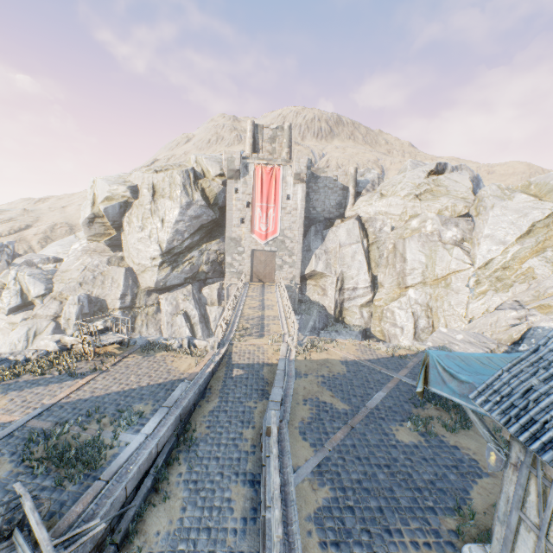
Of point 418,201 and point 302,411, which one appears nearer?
point 302,411

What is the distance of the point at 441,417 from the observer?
10.2 m

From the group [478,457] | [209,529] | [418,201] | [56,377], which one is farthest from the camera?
[418,201]

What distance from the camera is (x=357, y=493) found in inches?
277

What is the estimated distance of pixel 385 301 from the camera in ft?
95.0

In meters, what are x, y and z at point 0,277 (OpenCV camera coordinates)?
(-30.92, 0.15, 30.97)

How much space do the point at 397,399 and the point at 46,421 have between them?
12577 mm

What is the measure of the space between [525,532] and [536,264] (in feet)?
75.0

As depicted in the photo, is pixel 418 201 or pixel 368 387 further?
pixel 418 201

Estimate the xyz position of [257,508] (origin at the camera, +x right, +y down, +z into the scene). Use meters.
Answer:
(-0.56, 6.67, 7.95)

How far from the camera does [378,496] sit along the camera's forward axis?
6984mm

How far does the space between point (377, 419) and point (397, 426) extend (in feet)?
2.17

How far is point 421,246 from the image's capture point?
1072 inches

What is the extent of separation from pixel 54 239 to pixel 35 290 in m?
23.0

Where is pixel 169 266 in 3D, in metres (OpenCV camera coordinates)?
(-12.57, -1.17, 32.56)

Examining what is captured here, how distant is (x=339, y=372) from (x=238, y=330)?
6841 millimetres

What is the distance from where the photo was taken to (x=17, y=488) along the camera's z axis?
16.6ft

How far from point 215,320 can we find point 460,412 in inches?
1035

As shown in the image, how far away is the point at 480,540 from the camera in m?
6.04

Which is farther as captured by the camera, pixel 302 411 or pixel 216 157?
pixel 216 157

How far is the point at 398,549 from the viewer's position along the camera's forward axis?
19.1 feet

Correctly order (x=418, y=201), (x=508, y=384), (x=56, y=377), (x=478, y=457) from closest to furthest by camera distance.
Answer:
(x=508, y=384) → (x=478, y=457) → (x=56, y=377) → (x=418, y=201)

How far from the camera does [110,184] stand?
34.8 meters
